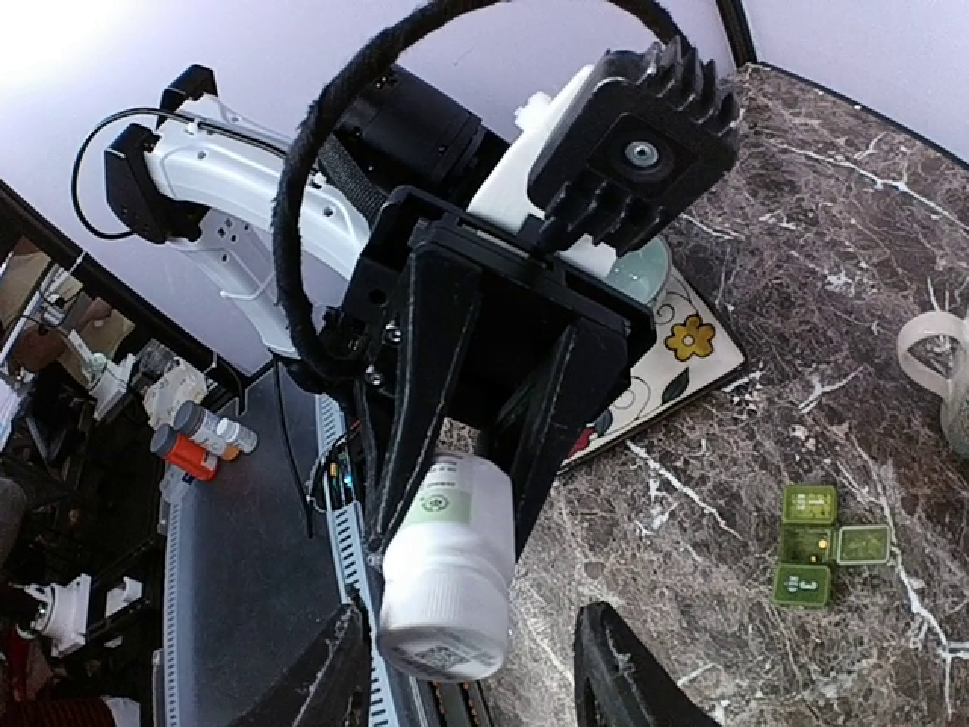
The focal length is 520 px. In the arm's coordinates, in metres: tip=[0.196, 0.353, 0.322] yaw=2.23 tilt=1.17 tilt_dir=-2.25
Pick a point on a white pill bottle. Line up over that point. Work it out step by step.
White pill bottle: at (448, 561)
Going straight down, the gripper lands at: (472, 628)
Offset right in the picture ≈ 0.001 m
Offset up in the picture ≈ 0.012 m
Picture right, in the arm's axes = (cos(yaw), sin(yaw)) = (cos(2.23), sin(2.23)) = (-0.612, 0.790)
Picture up, in the arm's axes = (-sin(yaw), cos(yaw)) = (-0.790, -0.612)
Move = offset right × picture right + offset up × picture up = 0.001 × (-0.612, 0.790) + 0.012 × (-0.790, -0.612) = (-0.010, -0.007) m
Goal = tip + move = (0.196, 0.353) + (-0.010, -0.007) = (0.186, 0.346) m
Distance to move = √((-0.010)² + (-0.007)²) = 0.012 m
Lined up before moving (within 0.02 m)? 0.012 < 0.02, so yes
